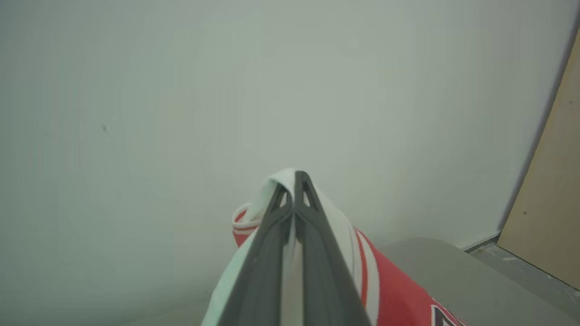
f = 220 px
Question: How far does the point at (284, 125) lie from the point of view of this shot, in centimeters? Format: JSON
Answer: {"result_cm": 42.9}

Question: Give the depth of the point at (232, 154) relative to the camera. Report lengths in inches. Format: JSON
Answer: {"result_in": 16.0}

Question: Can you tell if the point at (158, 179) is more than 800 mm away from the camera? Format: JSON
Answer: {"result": false}

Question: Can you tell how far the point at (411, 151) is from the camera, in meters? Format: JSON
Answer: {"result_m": 0.596}

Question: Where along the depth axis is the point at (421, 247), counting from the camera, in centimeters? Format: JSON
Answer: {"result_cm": 50.1}

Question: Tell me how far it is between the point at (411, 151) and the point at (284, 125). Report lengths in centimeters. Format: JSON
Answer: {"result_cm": 38.5}

